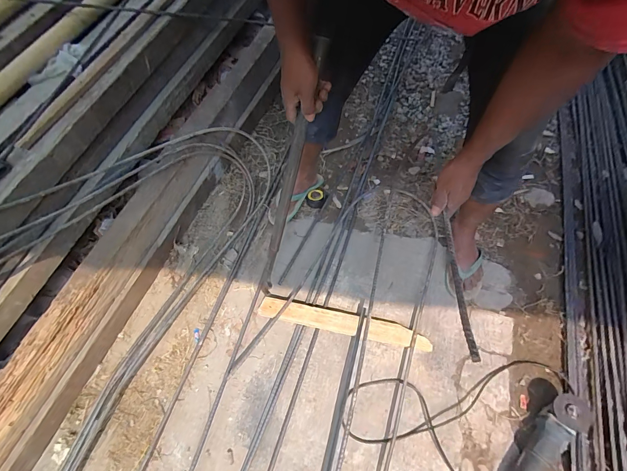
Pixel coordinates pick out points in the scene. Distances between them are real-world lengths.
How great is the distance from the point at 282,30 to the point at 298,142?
0.649 ft

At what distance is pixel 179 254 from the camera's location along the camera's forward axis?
1151 mm

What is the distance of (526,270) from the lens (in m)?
1.069

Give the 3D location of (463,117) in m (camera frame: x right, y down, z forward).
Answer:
(0.656, -0.518, 1.443)

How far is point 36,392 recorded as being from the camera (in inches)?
34.26

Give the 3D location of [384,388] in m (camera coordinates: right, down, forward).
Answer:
(0.199, 0.428, 0.921)

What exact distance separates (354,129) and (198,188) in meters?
0.696

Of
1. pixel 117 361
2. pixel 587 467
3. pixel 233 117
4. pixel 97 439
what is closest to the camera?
pixel 587 467

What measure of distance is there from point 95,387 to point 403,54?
186.5cm

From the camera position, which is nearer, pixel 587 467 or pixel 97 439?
pixel 587 467

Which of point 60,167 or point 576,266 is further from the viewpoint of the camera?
point 576,266

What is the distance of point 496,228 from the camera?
113.9 cm

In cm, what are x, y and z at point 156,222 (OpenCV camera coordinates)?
(-50.8, -4.2, 106.7)

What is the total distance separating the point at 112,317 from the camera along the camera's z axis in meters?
1.012

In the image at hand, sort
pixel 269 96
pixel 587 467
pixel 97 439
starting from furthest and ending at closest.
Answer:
pixel 269 96 → pixel 97 439 → pixel 587 467

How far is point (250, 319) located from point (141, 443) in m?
0.436

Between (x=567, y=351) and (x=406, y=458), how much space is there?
0.549 meters

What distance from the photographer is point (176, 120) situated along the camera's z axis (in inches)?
54.69

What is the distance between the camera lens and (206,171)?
122.3cm

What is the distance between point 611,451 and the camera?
0.825 m

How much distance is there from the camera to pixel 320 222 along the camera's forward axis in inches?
46.79

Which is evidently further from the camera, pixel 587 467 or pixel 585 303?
pixel 585 303

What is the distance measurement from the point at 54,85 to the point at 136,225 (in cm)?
56.7
